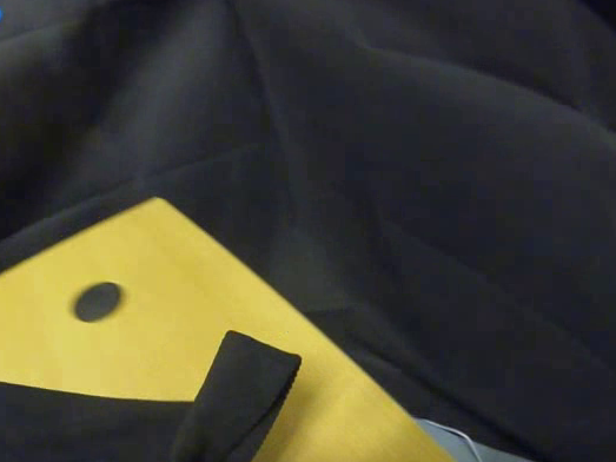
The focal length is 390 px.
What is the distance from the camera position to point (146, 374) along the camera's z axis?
0.231 meters

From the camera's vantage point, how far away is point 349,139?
0.680m

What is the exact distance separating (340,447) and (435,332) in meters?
0.640

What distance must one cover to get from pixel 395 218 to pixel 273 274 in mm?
412

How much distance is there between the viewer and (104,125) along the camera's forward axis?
0.561 metres

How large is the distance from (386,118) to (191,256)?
0.431 metres

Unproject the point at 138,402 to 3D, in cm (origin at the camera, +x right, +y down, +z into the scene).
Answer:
(-10.5, 12.3, 20.8)

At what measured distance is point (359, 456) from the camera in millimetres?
191

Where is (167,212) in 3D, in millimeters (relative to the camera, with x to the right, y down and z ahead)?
(-152, -27, 416)

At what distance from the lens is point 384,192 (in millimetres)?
697

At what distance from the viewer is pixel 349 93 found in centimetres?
62.1

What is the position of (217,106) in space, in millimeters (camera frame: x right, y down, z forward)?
(-145, -271, 695)

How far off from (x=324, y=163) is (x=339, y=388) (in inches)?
22.75

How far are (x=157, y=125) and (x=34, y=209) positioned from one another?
26.5cm

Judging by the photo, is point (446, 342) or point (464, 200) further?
point (446, 342)

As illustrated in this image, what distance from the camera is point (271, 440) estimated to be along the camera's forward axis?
7.75 inches

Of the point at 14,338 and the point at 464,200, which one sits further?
the point at 464,200

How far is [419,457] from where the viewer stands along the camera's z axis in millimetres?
191

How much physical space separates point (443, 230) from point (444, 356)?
1.072 feet

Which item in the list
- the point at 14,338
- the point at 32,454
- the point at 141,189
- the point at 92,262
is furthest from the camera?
the point at 141,189

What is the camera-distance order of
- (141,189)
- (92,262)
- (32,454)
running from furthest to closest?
(141,189)
(92,262)
(32,454)

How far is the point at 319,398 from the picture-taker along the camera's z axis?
0.729ft

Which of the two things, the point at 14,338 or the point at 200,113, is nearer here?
the point at 14,338
